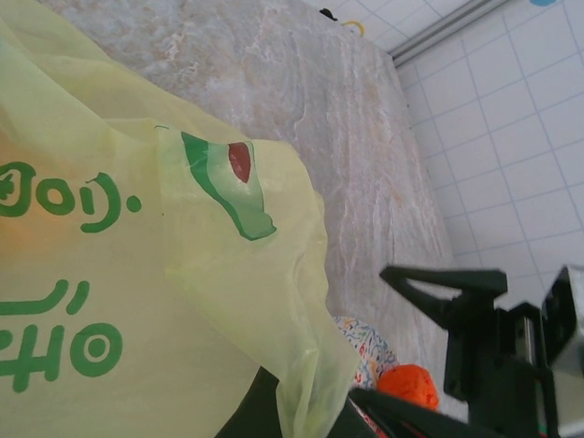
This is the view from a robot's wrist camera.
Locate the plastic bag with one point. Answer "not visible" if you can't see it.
(x=133, y=275)
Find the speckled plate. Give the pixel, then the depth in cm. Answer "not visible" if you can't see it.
(x=364, y=336), 39.8 cm
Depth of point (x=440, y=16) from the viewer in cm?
70.1
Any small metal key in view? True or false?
False
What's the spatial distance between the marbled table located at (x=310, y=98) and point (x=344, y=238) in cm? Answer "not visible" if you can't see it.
18.5
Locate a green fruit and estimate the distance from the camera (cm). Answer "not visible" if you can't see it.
not visible
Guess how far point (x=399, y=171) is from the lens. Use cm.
61.5
